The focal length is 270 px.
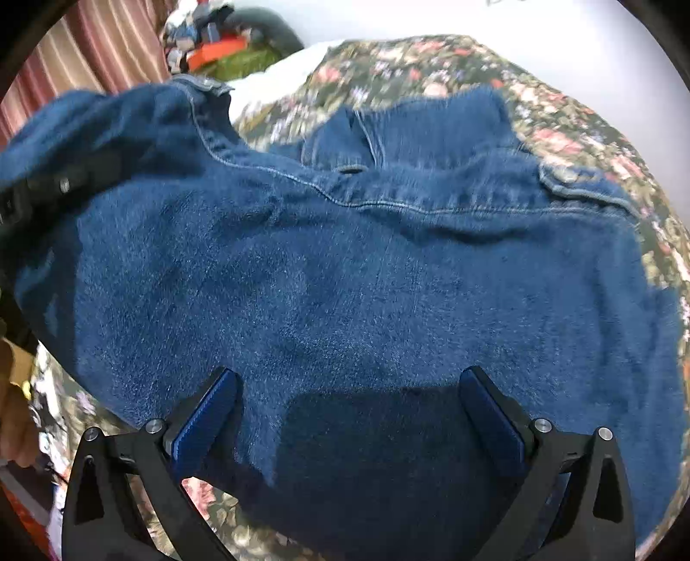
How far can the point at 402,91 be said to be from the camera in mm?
308

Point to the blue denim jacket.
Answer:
(367,281)

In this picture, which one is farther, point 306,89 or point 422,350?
point 306,89

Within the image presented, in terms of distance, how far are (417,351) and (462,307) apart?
0.105 feet

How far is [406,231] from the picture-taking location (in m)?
0.140

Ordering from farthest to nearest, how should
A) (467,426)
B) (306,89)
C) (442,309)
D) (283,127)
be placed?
(306,89) → (283,127) → (442,309) → (467,426)

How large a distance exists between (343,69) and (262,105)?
0.162 meters

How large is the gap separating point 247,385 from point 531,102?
534 millimetres

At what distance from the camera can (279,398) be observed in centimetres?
10.6

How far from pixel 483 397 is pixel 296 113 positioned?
0.387m

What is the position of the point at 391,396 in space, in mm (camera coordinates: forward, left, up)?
(107, -19, -45)

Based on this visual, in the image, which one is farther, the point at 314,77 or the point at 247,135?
the point at 314,77

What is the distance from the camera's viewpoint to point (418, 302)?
0.406 feet

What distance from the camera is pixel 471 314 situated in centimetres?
11.9

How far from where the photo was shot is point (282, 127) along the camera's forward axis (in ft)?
0.895

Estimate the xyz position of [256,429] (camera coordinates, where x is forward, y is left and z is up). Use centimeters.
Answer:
(9.9, 4.0, -6.0)

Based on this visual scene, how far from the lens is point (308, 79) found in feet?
1.171

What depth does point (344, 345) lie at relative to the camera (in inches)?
4.54
